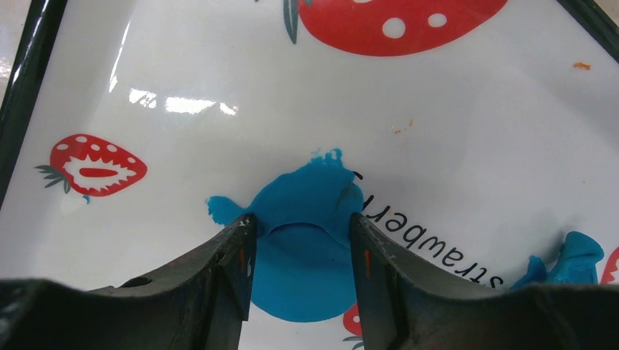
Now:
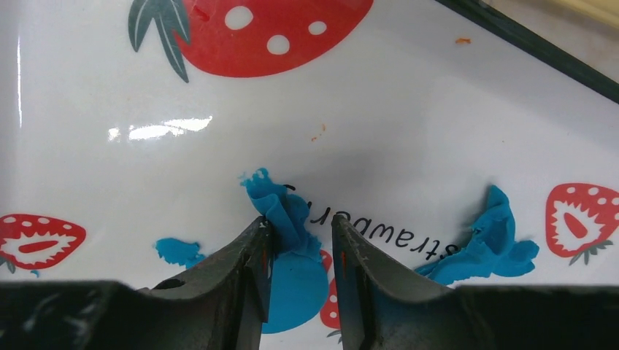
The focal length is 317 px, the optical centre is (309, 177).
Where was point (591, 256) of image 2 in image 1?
out of view
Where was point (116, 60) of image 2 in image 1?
[234, 5]
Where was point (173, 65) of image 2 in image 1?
[286, 23]
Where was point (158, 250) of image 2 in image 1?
[209, 206]
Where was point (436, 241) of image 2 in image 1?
[483, 269]
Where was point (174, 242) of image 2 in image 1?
[227, 202]
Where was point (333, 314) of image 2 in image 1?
[356, 317]
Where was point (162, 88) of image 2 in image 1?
[268, 43]
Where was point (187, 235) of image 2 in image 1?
[243, 198]
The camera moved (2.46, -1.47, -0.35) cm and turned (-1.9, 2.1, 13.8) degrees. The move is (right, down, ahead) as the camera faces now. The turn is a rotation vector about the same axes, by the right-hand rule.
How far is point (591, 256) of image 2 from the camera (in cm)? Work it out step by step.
In image 1: out of view, so can't triangulate
Depth ≈ 19.3 cm
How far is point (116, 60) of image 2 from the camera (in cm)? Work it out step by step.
In image 1: (234, 5)
Lens distortion: small
Corrected for the turn = (234, 5) rotated by (1.9, -2.1, -13.8) degrees = (179, 14)
Parallax in x = 179 − 116 = 63 px
Pixels from centre = 179 − 309 = -130 px
Depth = (focal length × move right − pixels from centre × move ahead) / parallax = (317 × 2.46 − (-130) × (-0.35)) / 63 = (779.82 − 45.5) / 63 = 734.32 / 63 = 11.7 cm
